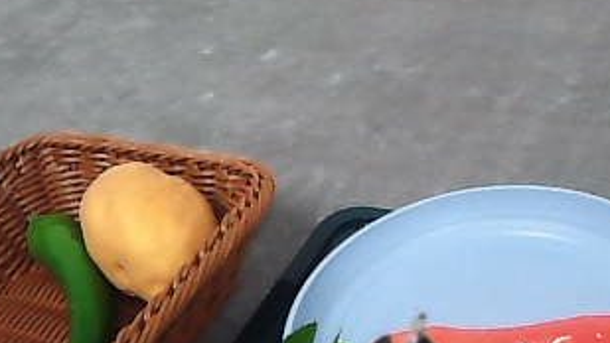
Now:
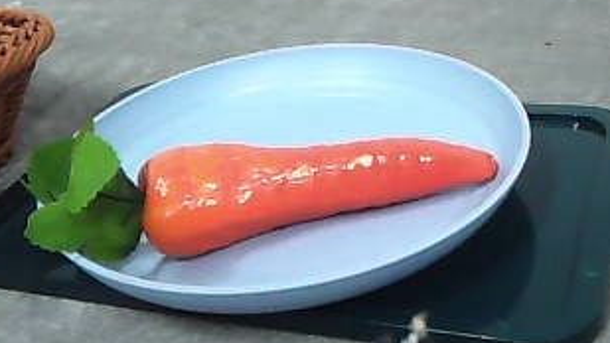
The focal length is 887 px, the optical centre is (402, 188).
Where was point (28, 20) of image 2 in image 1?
[252, 175]
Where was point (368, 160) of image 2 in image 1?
[568, 341]
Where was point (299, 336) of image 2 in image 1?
out of view
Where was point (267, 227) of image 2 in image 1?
out of view
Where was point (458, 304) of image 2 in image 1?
out of view
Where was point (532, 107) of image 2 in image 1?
out of view
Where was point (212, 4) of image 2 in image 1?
[387, 103]
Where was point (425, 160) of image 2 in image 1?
out of view
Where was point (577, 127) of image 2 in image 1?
out of view
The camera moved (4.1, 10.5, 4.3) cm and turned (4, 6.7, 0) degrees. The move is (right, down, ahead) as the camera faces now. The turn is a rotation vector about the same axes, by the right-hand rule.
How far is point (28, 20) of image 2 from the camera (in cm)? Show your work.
In image 1: (252, 175)
Lens distortion: small
With the camera's turn undone = (252, 175) rotated by (-4, -6.7, 0) degrees = (142, 238)
Shift in y = 238 − 20 = 218 px
Pixels from centre = 238 − 188 = 50 px
Depth = (focal length × move down − pixels from centre × move ahead) / shift = (887 × 10.5 − 50 × 4.3) / 218 = (9313.5 − 215) / 218 = 9098.5 / 218 = 41.7 cm
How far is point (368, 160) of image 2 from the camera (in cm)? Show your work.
In image 1: (568, 341)
Lens distortion: small
With the camera's turn undone = (568, 341) rotated by (-4, -6.7, 0) degrees = (464, 403)
Shift in y = 403 − 160 = 243 px
Pixels from centre = 403 − 188 = 215 px
Depth = (focal length × move down − pixels from centre × move ahead) / shift = (887 × 10.5 − 215 × 4.3) / 243 = (9313.5 − 924.5) / 243 = 8389 / 243 = 34.5 cm
